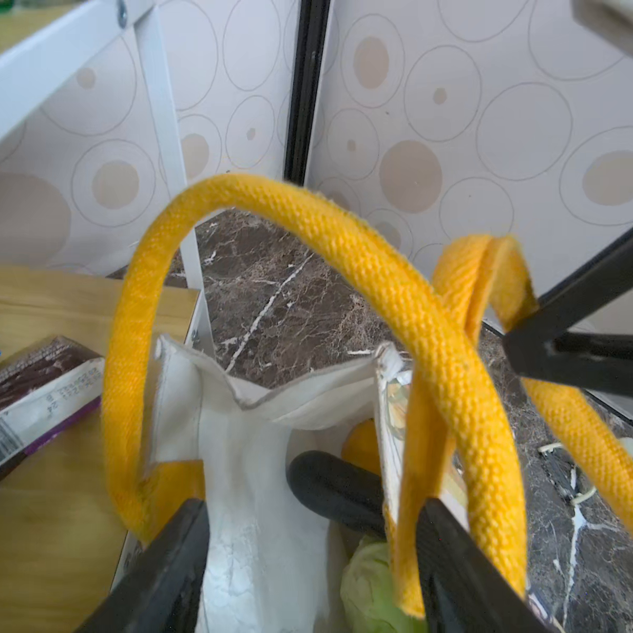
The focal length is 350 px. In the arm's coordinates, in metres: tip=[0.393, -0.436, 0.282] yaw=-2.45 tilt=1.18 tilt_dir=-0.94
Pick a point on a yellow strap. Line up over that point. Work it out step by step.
Yellow strap: at (423, 315)
Going straight down, the gripper lands at: (262, 604)
Offset right in the image: about 0.023 m
Offset up in the image: about 0.034 m
Image right, in the arm's axes = (cos(yaw), sin(yaw)) = (cos(-2.45), sin(-2.45)) = (-0.770, -0.638)
Image up, in the arm's axes = (-sin(yaw), cos(yaw)) = (0.638, -0.770)
Move = offset right * image right + offset up * image up = 0.023 * (-0.770, -0.638) + 0.034 * (0.638, -0.770) = (0.004, -0.041) m
New position = tip + move = (0.393, -0.436) + (0.004, -0.041) = (0.397, -0.477) m
Length of the move = sqrt(0.004^2 + (-0.041)^2) = 0.041 m
Lined up to begin with (within 0.02 m)? 0.041 >= 0.02, so no
